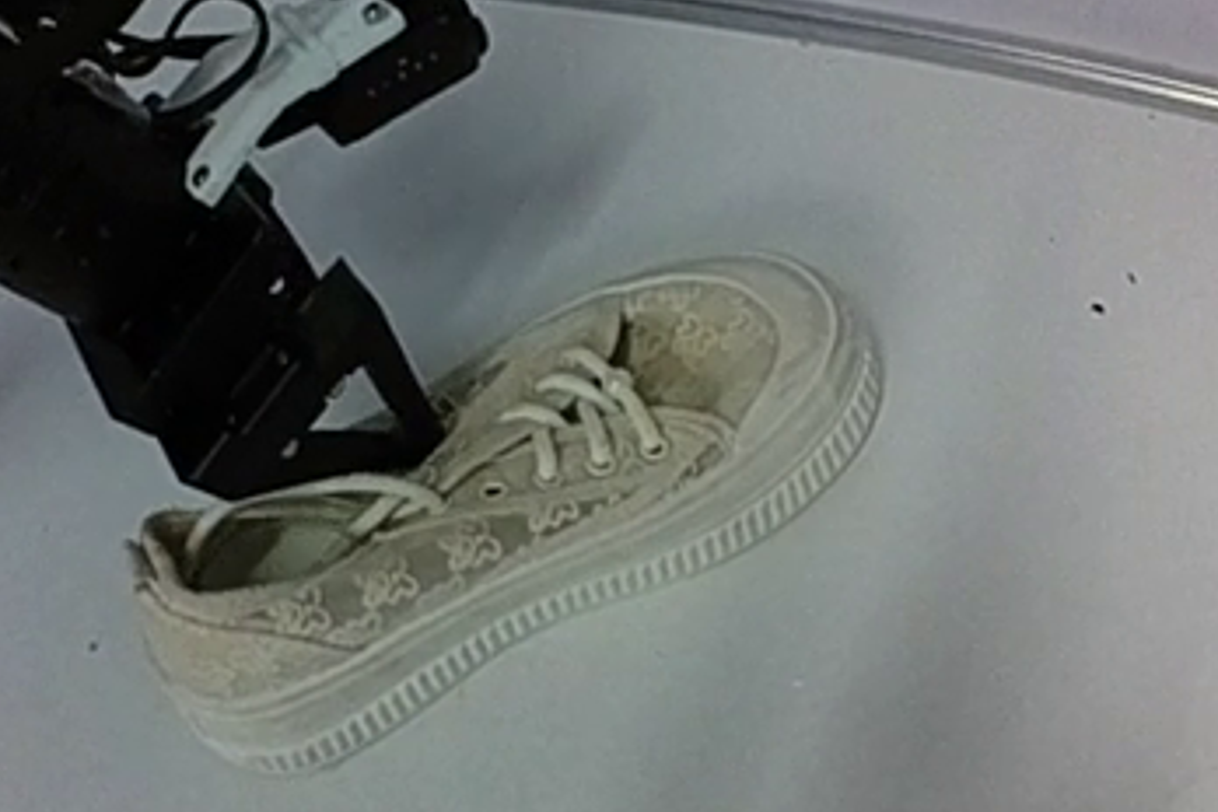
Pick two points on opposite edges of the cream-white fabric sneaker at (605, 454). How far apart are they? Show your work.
Physical size ~ 23.7 cm
Edges: (164, 680), (859, 325)
Apparent size = sqrt((859 - 164)**2 + (680 - 325)**2) = 780 px
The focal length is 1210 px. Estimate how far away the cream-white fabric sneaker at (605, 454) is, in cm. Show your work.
Distance from the camera = focal length * physical size / apparent size = 1210 * 23.7 / 780 = 36.8 cm
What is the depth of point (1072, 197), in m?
0.43
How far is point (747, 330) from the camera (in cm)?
37.1
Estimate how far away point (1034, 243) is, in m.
0.42
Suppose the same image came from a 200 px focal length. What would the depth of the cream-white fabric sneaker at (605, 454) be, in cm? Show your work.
Distance from the camera = focal length * physical size / apparent size = 200 * 23.7 / 780 = 6.1 cm
